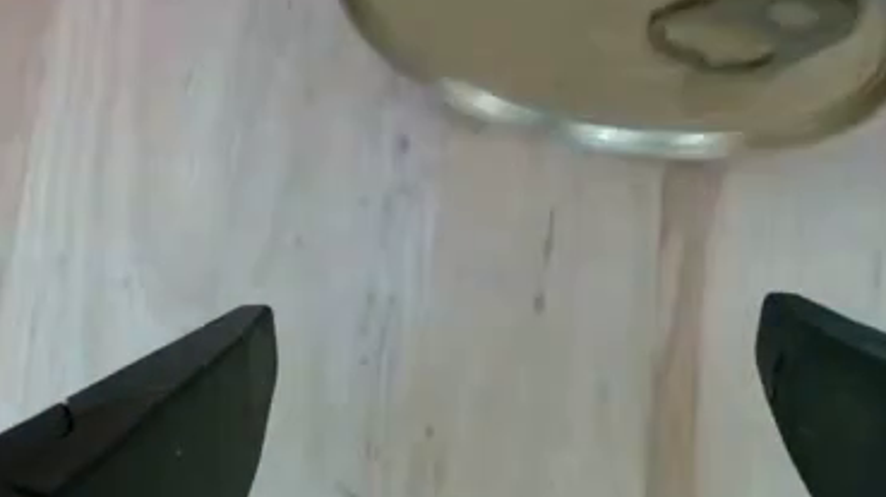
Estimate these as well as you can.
Give me the in-plane correction for aiming the gripper at the can lid.
Answer:
0.019 m to the right, 0.042 m up.
